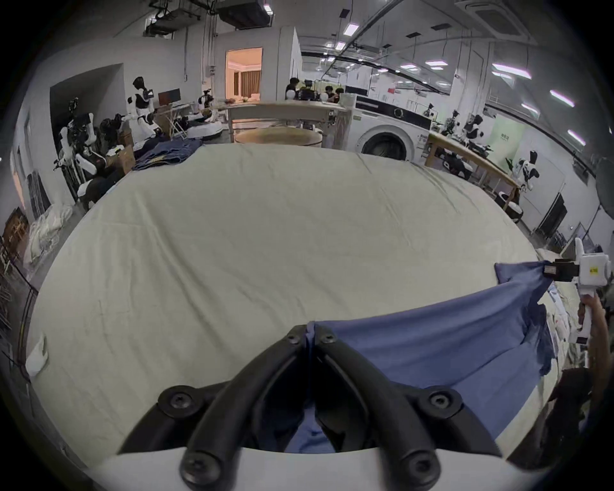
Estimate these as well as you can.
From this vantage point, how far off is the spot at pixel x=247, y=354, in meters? 0.174 m.
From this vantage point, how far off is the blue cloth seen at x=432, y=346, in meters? 0.156 m.
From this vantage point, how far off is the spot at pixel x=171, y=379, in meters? 0.132 m.
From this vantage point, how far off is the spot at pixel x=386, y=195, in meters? 0.461 m.
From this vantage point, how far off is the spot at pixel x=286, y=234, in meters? 0.313 m.
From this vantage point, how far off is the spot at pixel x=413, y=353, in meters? 0.153 m.
